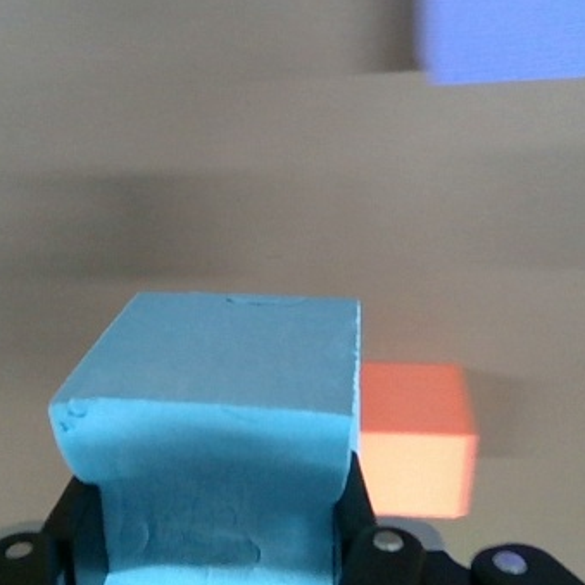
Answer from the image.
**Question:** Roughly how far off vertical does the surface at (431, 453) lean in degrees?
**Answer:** 87

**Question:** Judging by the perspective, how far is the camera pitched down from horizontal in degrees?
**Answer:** 58

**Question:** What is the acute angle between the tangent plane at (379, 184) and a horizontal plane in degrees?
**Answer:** 0

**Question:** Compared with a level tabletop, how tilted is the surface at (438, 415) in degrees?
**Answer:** 88

